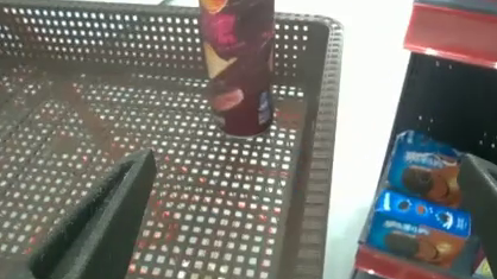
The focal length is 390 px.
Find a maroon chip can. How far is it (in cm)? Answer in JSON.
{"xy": [238, 46], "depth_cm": 32.1}
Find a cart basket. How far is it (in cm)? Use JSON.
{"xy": [74, 124], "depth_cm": 42.1}
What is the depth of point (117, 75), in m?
0.479
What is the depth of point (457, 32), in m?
0.328
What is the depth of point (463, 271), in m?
0.572
